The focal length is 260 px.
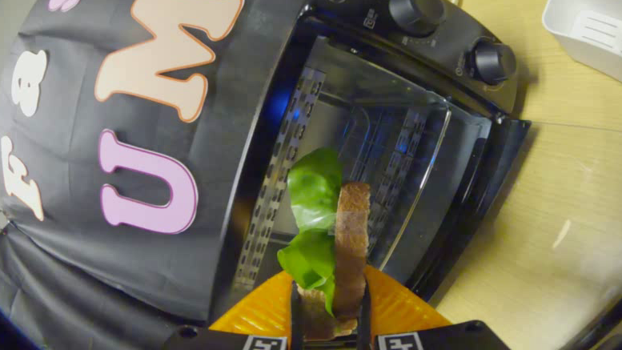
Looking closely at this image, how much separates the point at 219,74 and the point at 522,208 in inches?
23.57

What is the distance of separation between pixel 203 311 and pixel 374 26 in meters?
0.976

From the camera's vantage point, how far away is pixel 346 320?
0.097 meters

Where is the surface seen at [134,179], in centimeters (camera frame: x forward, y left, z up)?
(57.2, 45.9, -2.1)

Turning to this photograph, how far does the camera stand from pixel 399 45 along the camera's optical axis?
0.111 m

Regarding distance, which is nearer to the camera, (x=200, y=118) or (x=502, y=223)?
(x=502, y=223)

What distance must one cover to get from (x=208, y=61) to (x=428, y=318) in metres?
0.622

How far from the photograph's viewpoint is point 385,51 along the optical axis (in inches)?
4.57

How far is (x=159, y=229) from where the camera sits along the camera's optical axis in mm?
633

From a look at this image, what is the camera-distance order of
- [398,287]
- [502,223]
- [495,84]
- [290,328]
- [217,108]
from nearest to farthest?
[290,328] < [398,287] < [495,84] < [502,223] < [217,108]

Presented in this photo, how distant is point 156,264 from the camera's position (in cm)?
66.3

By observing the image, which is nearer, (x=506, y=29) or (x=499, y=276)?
(x=499, y=276)

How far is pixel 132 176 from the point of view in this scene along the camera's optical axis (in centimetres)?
56.8

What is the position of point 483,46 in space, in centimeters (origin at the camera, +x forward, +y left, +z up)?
(11.5, -10.3, 8.8)

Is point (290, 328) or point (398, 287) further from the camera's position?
point (398, 287)

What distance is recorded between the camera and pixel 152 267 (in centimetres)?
66.4

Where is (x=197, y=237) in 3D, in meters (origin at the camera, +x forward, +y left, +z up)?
(0.658, 0.314, -0.199)

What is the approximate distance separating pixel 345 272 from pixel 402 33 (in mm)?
132

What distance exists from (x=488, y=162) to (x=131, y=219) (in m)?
0.796

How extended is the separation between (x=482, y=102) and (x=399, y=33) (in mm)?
82

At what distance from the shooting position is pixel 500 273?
14.7cm

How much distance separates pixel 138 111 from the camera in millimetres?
510

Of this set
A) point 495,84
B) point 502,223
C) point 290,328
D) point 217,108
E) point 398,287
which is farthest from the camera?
point 217,108
